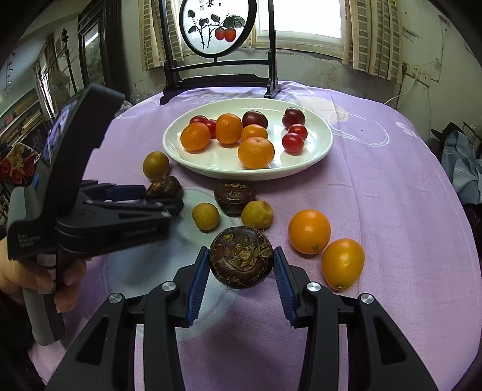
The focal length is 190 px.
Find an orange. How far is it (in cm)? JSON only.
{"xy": [308, 228], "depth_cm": 13.8}
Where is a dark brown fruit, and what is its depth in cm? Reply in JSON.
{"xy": [241, 260], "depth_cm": 10.4}
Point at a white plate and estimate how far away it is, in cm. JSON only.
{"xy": [216, 160], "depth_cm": 23.9}
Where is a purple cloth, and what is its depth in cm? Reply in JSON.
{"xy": [384, 193], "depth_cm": 19.0}
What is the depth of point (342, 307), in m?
0.063
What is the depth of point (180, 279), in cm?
8.2
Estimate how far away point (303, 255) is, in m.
0.153
